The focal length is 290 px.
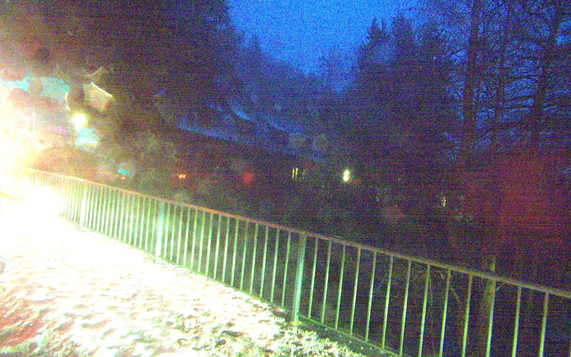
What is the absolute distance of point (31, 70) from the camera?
10.7 meters

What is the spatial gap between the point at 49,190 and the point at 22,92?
255 inches

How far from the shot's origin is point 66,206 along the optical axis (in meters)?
5.99

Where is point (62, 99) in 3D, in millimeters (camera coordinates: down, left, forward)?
(-3813, 10202, 13378)

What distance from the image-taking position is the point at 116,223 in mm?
10808

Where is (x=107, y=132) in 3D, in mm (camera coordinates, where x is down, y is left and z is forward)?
(-2435, 8375, 13697)

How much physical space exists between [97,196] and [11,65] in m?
8.91

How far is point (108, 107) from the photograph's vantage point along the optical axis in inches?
417

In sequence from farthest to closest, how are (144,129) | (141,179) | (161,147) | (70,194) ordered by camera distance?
(161,147), (141,179), (144,129), (70,194)

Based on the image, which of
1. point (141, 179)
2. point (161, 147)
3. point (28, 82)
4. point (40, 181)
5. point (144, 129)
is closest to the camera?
point (40, 181)

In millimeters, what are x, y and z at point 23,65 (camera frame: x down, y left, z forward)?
(-4613, 10458, 11631)

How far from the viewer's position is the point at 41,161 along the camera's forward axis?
13.6 m

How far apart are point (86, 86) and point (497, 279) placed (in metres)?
17.9

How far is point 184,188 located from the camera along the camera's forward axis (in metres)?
14.2

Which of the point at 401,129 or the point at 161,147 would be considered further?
the point at 161,147

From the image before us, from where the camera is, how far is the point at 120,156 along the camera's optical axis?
11793 mm

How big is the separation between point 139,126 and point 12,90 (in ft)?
16.6

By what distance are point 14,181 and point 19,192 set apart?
1.89 feet

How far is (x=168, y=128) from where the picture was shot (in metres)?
10.4

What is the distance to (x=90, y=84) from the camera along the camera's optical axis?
46.2 ft

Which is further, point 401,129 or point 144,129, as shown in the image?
point 144,129

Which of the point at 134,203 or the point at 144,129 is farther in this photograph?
the point at 144,129

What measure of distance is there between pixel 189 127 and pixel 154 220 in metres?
7.59
